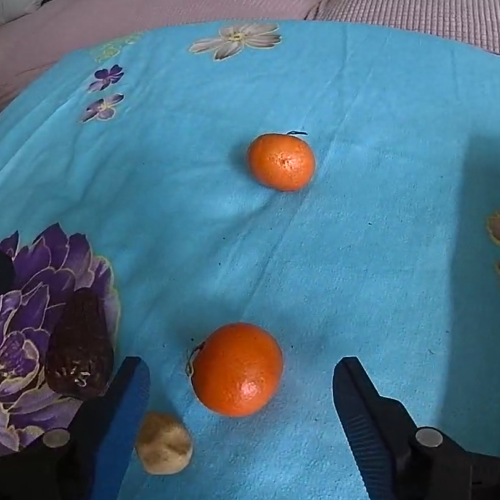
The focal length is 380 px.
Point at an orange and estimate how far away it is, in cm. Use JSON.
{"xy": [238, 365], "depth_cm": 12.5}
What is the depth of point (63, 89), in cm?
34.7
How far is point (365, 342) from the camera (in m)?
0.144
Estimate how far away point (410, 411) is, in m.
0.123
